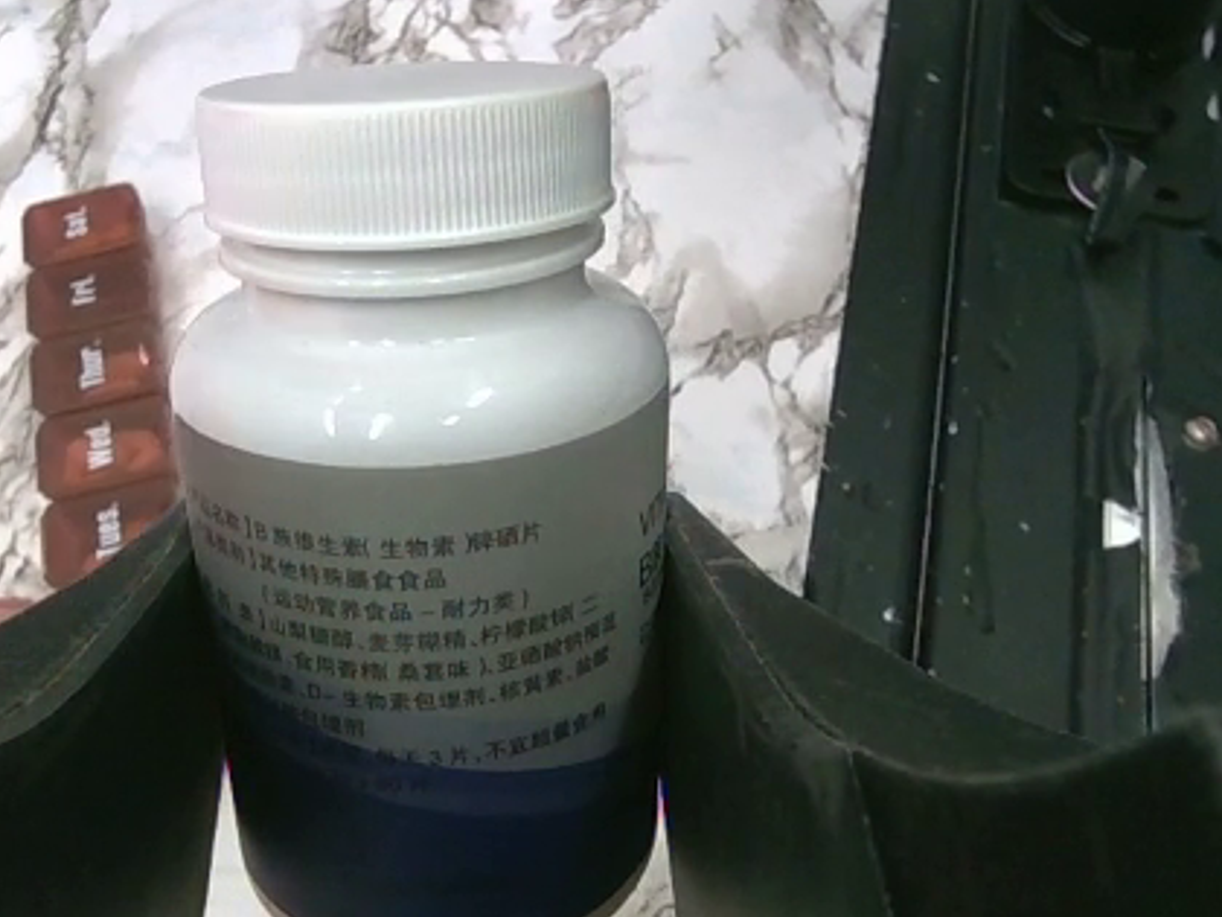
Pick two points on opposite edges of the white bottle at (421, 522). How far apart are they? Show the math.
Real size ≈ 4.5 cm
Edges: (193, 522), (661, 522)
Apparent size = 661 - 193 = 468 px
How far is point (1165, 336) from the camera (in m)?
0.374
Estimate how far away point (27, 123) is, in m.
0.436
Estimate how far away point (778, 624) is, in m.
0.098
